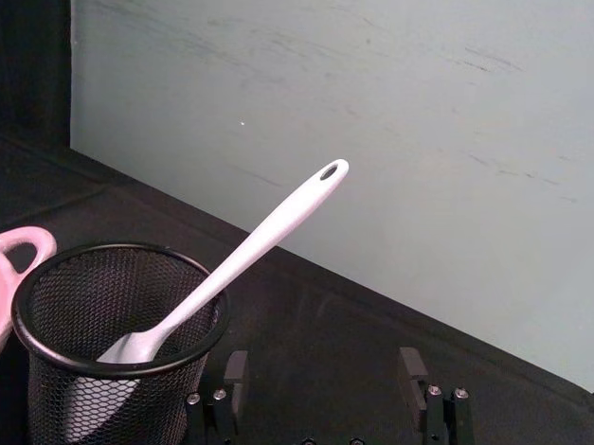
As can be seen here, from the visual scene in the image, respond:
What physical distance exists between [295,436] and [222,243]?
21.6cm

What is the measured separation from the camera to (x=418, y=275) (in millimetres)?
744

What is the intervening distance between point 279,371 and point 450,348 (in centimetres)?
18.6

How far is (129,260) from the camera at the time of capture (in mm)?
201

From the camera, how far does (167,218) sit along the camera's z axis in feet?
1.372

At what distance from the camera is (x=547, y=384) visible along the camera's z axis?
1.211 ft

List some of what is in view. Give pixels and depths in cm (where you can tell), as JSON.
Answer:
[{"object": "spoon", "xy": [249, 255], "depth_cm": 18.5}, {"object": "mesh cup", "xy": [90, 309]}, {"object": "bowl", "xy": [16, 243]}]

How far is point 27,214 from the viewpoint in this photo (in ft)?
1.174

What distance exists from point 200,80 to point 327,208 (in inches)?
14.07

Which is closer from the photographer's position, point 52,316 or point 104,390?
point 104,390

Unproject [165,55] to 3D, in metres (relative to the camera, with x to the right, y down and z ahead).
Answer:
(-0.262, -0.333, 0.739)

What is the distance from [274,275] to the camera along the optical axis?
397 mm

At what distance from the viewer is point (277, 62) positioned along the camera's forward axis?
2.220 ft

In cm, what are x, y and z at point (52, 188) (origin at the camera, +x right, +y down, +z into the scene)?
(-26.5, -3.7, 40.2)

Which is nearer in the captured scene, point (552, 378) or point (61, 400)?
point (61, 400)

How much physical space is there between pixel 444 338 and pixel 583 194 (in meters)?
0.416

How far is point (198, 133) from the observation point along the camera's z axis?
77.6cm

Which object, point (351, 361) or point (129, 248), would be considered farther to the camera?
point (351, 361)
